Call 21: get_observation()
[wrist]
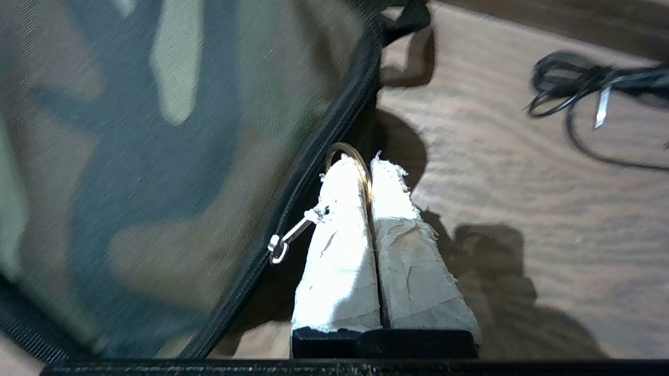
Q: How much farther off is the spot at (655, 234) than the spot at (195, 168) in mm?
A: 114mm
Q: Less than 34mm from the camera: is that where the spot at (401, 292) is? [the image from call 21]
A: nope
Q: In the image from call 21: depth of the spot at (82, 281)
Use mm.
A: 152mm
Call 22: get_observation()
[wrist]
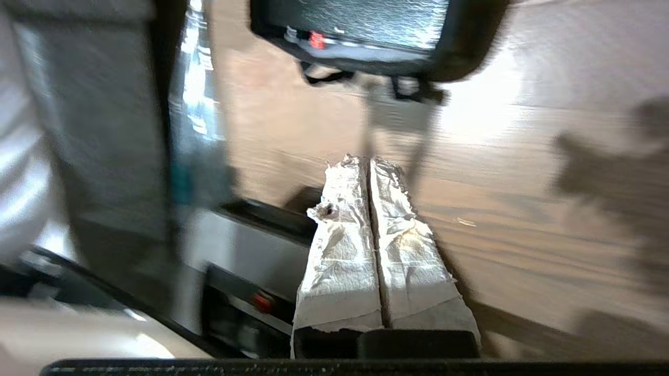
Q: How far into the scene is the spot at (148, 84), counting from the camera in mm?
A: 743mm
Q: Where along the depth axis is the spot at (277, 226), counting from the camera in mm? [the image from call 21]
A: 139mm
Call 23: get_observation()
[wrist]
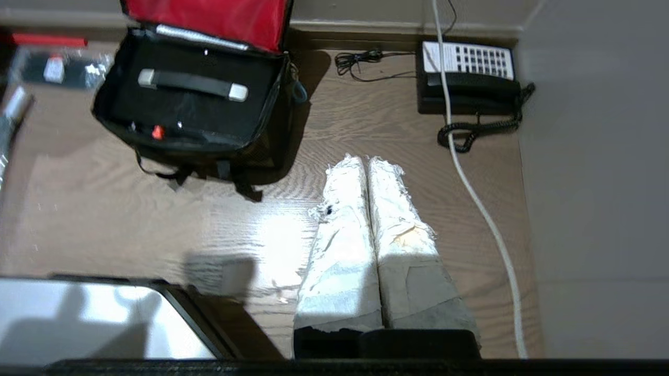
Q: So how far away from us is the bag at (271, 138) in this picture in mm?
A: 606mm
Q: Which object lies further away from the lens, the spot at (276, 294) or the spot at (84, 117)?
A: the spot at (84, 117)
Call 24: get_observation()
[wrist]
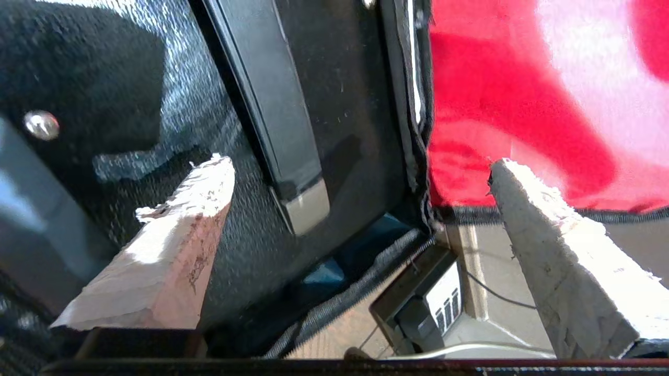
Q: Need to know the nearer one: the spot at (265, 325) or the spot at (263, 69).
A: the spot at (263, 69)
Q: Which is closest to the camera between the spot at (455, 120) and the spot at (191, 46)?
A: the spot at (191, 46)
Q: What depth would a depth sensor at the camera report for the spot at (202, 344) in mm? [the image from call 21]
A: 145mm
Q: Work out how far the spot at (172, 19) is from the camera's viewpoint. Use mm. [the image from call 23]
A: 604mm
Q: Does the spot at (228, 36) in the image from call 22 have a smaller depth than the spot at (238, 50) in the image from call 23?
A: nope
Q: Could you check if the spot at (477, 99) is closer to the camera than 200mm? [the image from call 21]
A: nope
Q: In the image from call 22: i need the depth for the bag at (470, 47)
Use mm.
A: 439mm
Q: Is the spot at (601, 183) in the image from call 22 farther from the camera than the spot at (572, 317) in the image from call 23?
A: nope
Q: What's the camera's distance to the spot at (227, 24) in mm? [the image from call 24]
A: 117mm
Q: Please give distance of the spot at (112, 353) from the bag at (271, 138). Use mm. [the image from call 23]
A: 390mm
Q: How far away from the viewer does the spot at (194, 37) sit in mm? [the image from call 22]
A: 775mm
